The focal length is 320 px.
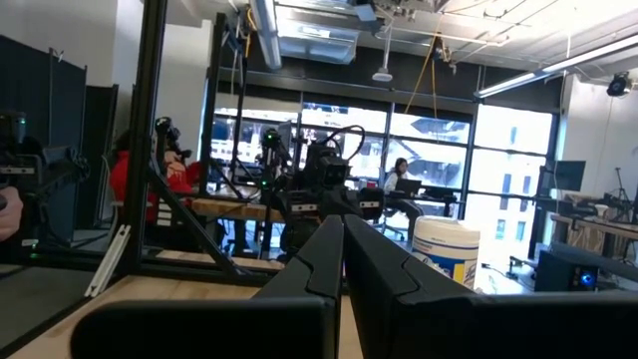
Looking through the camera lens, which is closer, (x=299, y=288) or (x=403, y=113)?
(x=299, y=288)

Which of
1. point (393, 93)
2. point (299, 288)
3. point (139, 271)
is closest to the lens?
point (299, 288)

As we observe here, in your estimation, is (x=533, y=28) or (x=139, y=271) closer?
(x=139, y=271)

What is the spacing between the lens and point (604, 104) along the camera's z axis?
452.1 cm

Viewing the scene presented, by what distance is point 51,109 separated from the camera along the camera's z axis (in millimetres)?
2786

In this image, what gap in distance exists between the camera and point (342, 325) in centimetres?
57.1

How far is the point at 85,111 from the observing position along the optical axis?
328.3cm

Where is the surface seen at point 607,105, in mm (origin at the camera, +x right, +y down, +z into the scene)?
(4097, -991, 4518)

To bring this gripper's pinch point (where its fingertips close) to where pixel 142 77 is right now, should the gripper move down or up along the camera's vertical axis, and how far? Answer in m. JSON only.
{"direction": "up", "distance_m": 0.218}

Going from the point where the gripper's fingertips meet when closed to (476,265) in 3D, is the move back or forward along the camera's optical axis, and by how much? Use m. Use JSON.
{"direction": "forward", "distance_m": 0.408}

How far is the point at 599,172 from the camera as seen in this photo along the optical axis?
451.3 cm

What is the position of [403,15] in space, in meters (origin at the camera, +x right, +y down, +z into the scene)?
(0.933, -1.739, 3.499)

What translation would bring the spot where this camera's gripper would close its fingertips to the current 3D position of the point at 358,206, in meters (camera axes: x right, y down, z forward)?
(0.055, 0.032, 0.414)

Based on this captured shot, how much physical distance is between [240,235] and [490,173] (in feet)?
12.622

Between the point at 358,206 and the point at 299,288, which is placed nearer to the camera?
the point at 299,288

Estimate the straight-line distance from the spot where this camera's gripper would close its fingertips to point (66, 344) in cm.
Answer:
52.4

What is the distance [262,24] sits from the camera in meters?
3.187

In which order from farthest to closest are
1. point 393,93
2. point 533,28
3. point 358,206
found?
point 393,93 > point 533,28 > point 358,206

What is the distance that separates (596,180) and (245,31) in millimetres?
5119

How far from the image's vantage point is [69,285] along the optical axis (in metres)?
0.602

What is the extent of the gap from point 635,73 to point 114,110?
21.731ft

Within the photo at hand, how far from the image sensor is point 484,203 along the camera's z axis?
186.89 inches

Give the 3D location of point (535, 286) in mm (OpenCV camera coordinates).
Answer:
(2059, 1047, 3020)

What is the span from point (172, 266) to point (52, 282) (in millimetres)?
211

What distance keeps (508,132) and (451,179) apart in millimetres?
1114

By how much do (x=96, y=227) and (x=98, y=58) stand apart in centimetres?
177.0

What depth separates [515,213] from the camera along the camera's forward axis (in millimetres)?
4733
